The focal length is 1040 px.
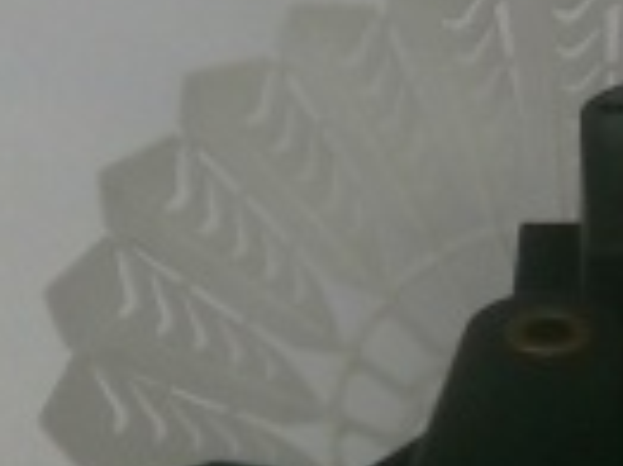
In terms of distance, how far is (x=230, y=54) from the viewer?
239mm

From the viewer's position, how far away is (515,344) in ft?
0.233

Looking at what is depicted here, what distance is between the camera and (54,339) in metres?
0.221

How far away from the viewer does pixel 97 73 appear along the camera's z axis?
9.57 inches

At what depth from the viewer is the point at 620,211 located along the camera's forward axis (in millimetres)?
82

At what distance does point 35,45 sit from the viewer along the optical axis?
248mm

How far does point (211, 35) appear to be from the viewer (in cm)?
24.2

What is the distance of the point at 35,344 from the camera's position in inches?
8.73
